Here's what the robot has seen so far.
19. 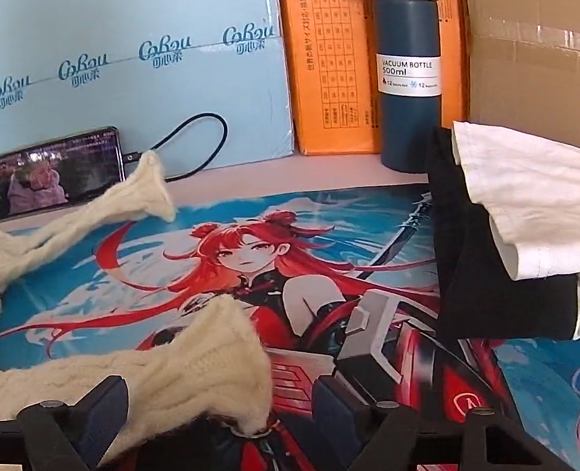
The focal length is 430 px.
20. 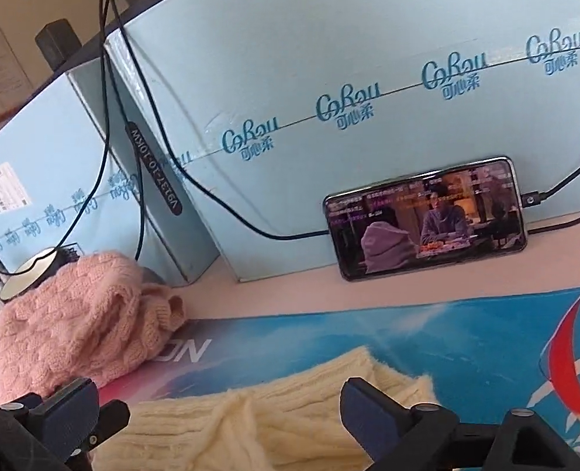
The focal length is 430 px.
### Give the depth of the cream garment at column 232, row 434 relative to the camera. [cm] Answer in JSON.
{"answer_cm": 20.1}

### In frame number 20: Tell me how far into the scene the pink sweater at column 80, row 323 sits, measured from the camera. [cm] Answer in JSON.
{"answer_cm": 34.7}

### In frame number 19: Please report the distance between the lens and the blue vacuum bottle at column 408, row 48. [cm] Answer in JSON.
{"answer_cm": 38.4}

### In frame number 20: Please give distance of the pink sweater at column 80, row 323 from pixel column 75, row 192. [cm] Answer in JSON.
{"answer_cm": 20.7}

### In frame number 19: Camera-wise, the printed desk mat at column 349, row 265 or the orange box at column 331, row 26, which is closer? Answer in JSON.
{"answer": "printed desk mat"}

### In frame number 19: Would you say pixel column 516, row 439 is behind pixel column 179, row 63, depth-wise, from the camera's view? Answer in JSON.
{"answer": false}

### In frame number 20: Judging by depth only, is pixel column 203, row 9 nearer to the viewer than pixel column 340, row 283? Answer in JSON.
{"answer": true}

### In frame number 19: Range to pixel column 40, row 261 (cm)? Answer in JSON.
{"answer_cm": 28.6}

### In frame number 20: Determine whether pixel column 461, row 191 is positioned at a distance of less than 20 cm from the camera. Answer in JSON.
{"answer": false}

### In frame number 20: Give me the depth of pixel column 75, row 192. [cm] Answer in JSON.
{"answer_cm": 48.6}

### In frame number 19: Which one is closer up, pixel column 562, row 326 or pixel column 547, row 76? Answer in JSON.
{"answer": "pixel column 562, row 326"}

